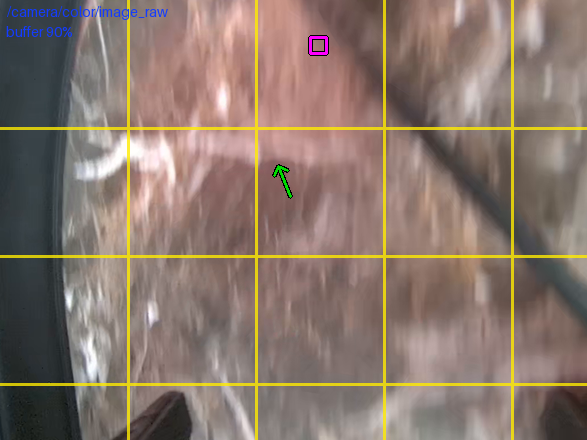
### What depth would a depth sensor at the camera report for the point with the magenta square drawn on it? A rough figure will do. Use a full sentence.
The scene depth at the point with the magenta square drawn on it is 12 centimetres.

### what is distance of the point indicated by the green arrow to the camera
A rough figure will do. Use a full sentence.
The distance between the lens and the point indicated by the green arrow is 13 centimetres.

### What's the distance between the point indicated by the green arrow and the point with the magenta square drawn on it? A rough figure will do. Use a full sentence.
As the crow flies, the point indicated by the green arrow to the point with the magenta square drawn on it is 4 centimetres.

